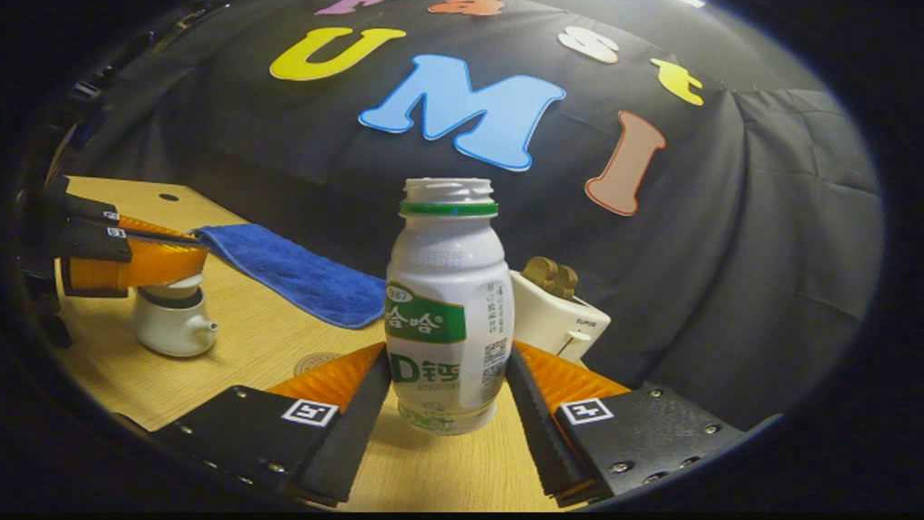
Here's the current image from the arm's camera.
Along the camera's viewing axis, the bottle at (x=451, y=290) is 10.5 cm out.
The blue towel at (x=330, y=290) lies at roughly 41.0 cm from the camera.
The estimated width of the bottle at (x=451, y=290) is 5.2 cm.
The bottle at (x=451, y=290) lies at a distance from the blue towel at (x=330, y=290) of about 33.7 cm.
